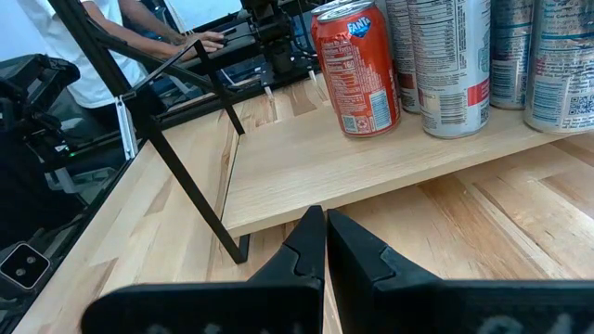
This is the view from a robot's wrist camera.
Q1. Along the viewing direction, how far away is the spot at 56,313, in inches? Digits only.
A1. 12.4

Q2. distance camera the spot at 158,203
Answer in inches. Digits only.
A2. 17.3

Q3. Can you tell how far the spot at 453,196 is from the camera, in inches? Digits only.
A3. 11.0

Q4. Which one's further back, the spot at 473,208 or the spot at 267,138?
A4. spot at 267,138

